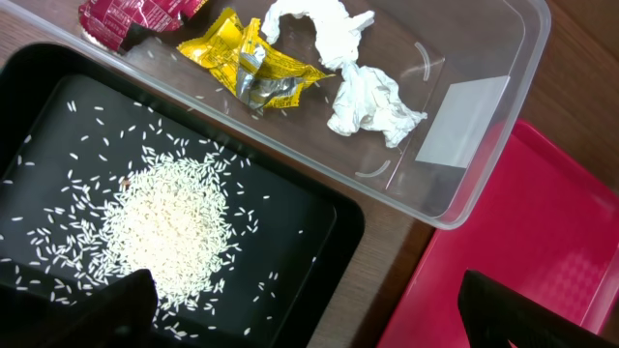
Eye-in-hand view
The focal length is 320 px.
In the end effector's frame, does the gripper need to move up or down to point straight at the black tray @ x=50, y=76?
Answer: up
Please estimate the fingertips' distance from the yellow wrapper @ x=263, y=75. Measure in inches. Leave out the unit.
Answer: 7.3
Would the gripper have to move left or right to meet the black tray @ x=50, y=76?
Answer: left
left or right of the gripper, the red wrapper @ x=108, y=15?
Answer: left
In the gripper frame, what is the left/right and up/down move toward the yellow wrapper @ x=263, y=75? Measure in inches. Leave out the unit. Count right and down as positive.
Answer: [-1.4, -1.4]
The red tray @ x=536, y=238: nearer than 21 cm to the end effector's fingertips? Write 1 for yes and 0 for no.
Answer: 0
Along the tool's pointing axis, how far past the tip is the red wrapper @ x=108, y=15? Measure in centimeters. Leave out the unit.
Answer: 16.9
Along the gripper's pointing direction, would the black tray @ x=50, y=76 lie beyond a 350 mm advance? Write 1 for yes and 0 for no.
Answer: 0
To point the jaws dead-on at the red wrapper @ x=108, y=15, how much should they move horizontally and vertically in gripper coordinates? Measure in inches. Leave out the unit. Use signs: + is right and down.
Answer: [-5.5, -3.0]
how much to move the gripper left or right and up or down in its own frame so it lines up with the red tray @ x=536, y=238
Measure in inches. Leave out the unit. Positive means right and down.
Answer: [10.7, 6.4]
